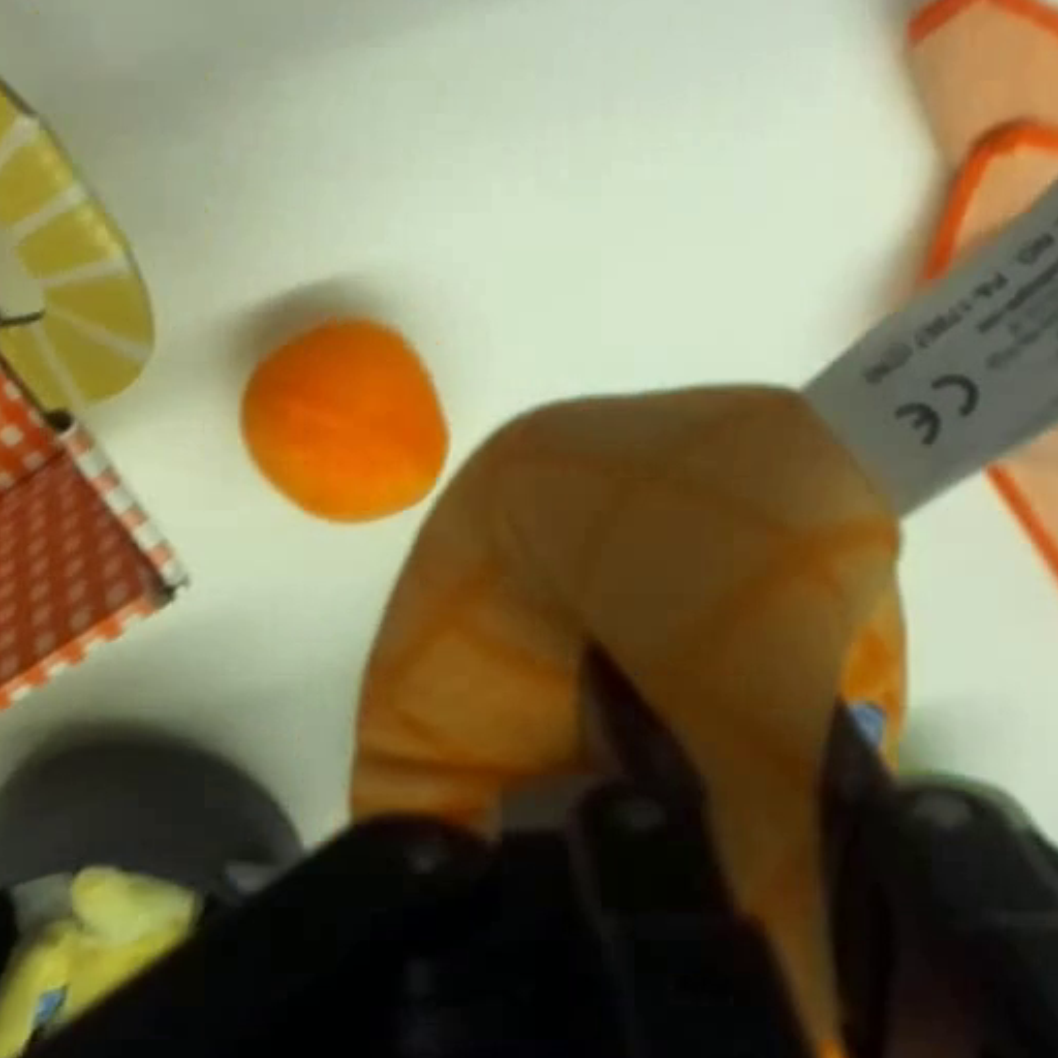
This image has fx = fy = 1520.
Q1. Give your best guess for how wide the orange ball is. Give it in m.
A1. 0.053

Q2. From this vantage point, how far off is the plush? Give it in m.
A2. 0.157

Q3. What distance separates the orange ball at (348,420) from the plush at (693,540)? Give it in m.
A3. 0.247

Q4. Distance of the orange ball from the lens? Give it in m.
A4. 0.397

